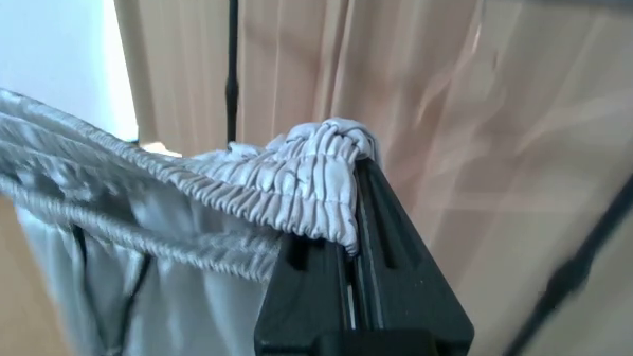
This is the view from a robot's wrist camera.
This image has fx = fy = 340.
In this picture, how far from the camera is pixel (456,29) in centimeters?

Roughly 65.5 centimetres from the viewpoint.

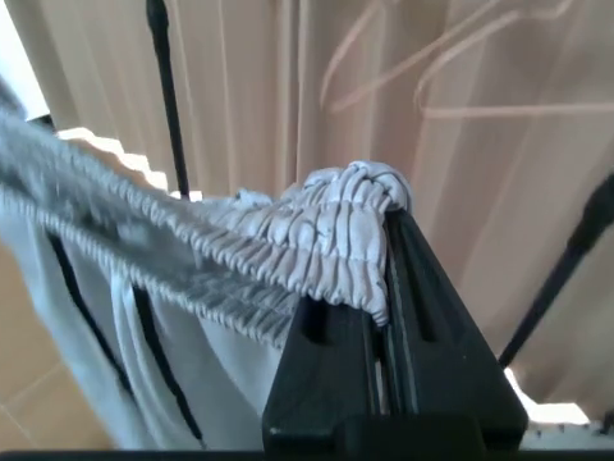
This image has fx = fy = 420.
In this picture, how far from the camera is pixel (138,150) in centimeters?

Roughly 136.8 centimetres from the viewpoint.

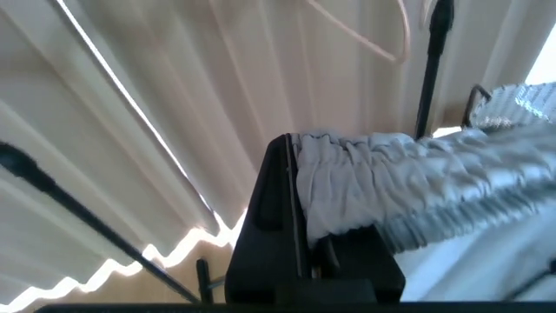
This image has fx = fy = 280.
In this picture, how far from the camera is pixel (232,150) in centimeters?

Roughly 92.2 centimetres from the viewpoint.

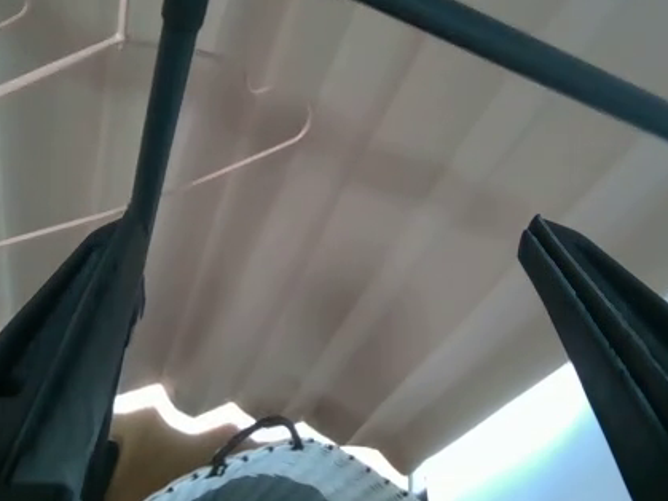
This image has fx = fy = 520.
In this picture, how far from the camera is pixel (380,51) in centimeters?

Roughly 61.7 centimetres from the viewpoint.

